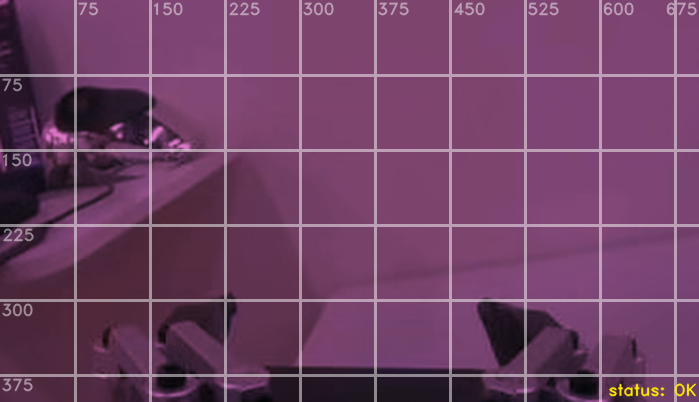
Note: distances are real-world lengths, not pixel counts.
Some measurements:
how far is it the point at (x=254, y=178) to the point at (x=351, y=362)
28 centimeters.
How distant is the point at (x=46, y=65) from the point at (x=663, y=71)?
74 centimeters.
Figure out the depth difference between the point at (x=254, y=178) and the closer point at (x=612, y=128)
12 centimeters.
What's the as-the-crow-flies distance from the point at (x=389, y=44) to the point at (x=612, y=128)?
26 centimeters.
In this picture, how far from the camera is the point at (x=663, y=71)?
64 centimeters.
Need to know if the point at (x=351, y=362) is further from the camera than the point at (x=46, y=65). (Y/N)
N.
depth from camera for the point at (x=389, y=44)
69 centimeters.
